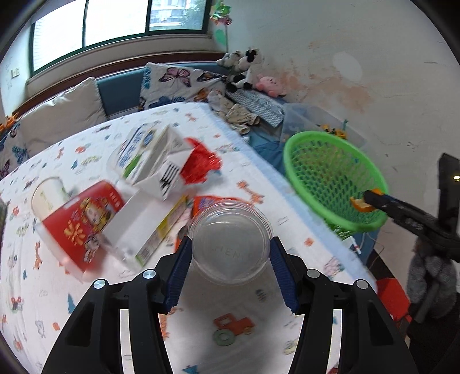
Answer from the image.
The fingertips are 8 cm off the work surface.
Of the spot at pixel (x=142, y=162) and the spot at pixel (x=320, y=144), the spot at pixel (x=142, y=162) is higher.
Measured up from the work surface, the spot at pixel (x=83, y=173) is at 0 cm.
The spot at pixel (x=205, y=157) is 7 cm above the work surface.
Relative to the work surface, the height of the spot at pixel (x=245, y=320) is 0 cm.
